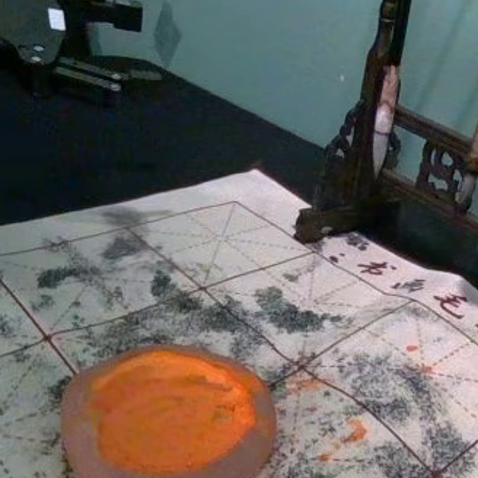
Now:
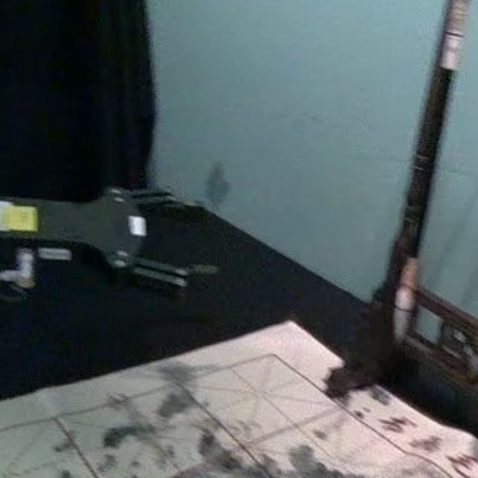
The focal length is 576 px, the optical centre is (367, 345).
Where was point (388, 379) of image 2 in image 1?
[366, 226]
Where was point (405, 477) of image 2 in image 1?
[387, 315]
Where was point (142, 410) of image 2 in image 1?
[84, 252]
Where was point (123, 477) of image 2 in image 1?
[62, 317]
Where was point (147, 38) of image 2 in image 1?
out of view
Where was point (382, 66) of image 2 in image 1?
out of view
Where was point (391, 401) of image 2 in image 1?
[369, 247]
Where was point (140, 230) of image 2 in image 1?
[59, 24]
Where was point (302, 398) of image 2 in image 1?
[269, 243]
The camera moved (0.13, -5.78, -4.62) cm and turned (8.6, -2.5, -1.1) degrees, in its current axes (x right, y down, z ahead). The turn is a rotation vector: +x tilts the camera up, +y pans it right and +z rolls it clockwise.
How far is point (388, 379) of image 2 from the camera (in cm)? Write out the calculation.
Match in image 1: (366, 226)
Lens distortion: small
Corrected for the turn = (366, 226) rotated by (-8.6, 2.5, 1.1) degrees = (392, 314)
Shift in y = 314 - 379 = -65 px
Pixels from centre = 314 - 345 = -31 px
Depth = (focal length × move down - pixels from centre × move ahead) / shift = (576 × (-5.78) - (-31) × (-4.62)) / (-65) = (-3329.28 - 143.22) / (-65) = -3472.5 / (-65) = 53.4 cm
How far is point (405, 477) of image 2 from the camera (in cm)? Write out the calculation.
Match in image 1: (387, 315)
Lens distortion: small
Corrected for the turn = (387, 315) rotated by (-8.6, 2.5, 1.1) degrees = (412, 402)
Shift in y = 402 - 477 = -75 px
Pixels from centre = 402 - 345 = 57 px
Depth = (focal length × move down - pixels from centre × move ahead) / shift = (576 × (-5.78) - 57 × (-4.62)) / (-75) = (-3329.28 - (-263.34)) / (-75) = -3065.94 / (-75) = 40.9 cm
